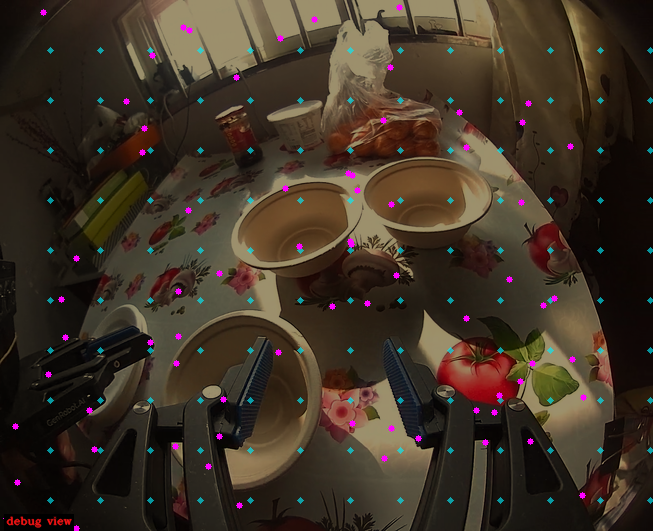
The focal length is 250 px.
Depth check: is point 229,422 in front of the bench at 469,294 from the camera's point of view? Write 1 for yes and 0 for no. 1
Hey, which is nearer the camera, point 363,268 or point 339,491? point 339,491
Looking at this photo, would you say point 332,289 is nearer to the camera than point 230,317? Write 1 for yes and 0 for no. 0
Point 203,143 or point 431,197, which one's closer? point 431,197
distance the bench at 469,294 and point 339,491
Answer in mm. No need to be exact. 188 mm
